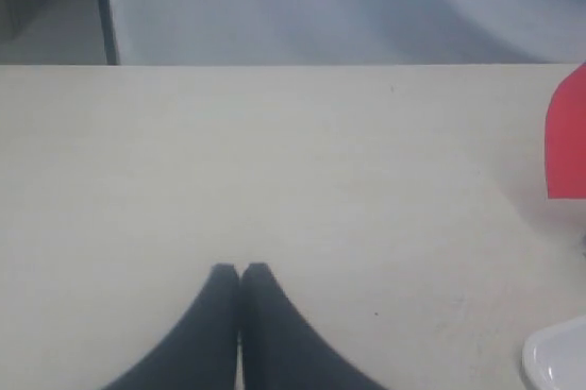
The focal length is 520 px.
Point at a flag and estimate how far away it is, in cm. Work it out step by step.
Pixel: (571, 149)
Opposite edges: (565, 79), (565, 198)
Apparent size = 198 - 79 = 119 px
True size ≈ 8.6 cm
Depth = focal length × true size / apparent size = 520 × 8.6 / 119 = 37.6 cm
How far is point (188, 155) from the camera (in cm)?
49.1
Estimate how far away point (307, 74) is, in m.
0.640
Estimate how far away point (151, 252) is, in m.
0.386
